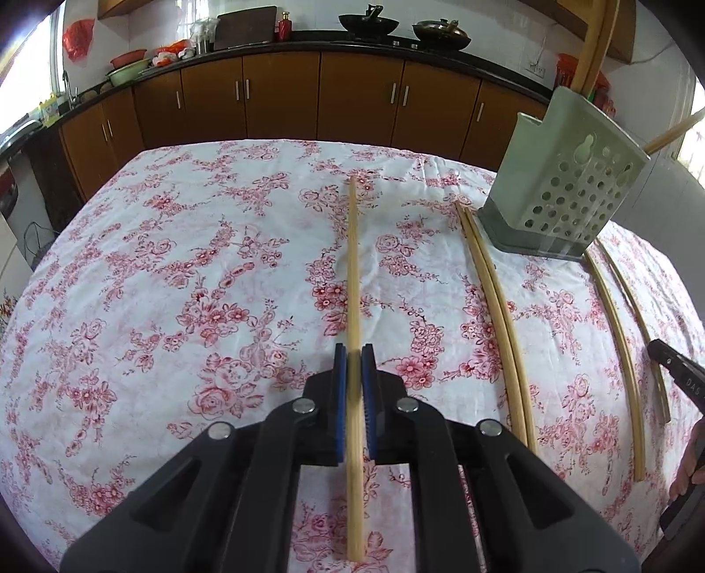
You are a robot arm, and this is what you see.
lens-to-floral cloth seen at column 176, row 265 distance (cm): 15.9
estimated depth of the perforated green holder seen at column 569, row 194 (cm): 15.2
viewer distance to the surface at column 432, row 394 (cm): 12.4
